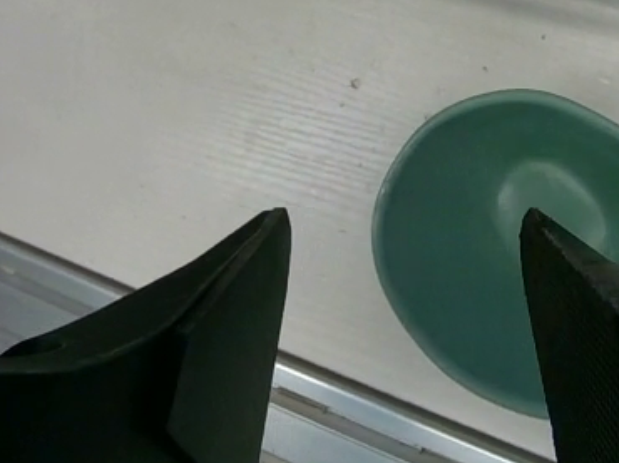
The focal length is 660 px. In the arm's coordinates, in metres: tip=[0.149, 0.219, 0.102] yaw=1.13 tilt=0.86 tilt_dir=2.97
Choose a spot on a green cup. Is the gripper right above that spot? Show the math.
Green cup: at (504, 152)
Where the gripper would land: (466, 182)
Offset right in the image ≈ 0.010 m
Offset up in the image ≈ 0.008 m
Image right, in the arm's axes = (cos(yaw), sin(yaw)) = (cos(1.13), sin(1.13)) = (0.427, 0.904)
Image up, in the arm's axes = (-sin(yaw), cos(yaw)) = (-0.904, 0.427)
Move = offset right · image right + offset up · image up = 0.010 · (0.427, 0.904) + 0.008 · (-0.904, 0.427) = (-0.003, 0.012) m
Target = tip + move = (0.149, 0.219) + (-0.003, 0.012) = (0.146, 0.231) m
Distance to move = √((-0.003)² + 0.012²) = 0.012 m
Lined up (within 0.02 m)? 0.012 < 0.02, so yes
